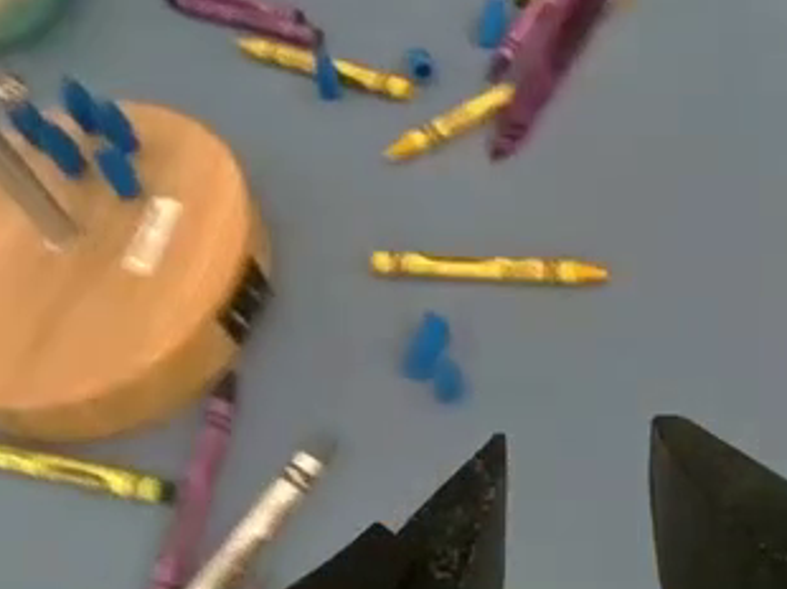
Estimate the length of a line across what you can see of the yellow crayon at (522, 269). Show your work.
Actual size ≈ 9.4 cm
Edge pixels: (369, 264), (607, 273)
Apparent size = √((607 - 369)² + (273 - 264)²) = 238 px
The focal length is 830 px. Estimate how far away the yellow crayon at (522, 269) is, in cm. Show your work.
Depth = focal length × actual size / apparent size = 830 × 9.4 / 238 = 32.8 cm
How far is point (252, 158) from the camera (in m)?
0.36
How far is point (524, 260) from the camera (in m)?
0.33
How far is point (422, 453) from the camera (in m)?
0.29
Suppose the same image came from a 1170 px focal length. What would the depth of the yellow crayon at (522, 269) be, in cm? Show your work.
Depth = focal length × actual size / apparent size = 1170 × 9.4 / 238 = 46.2 cm
